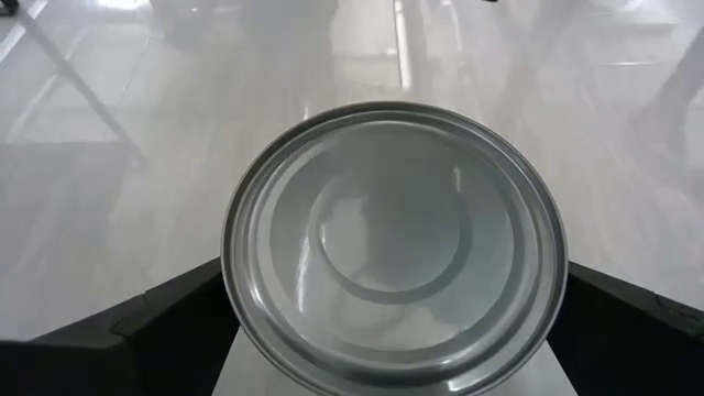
The end-effector-frame vertical offset from the gripper line to the silver-lidded can seen at <394, 249> comes out to 1.8 centimetres up.
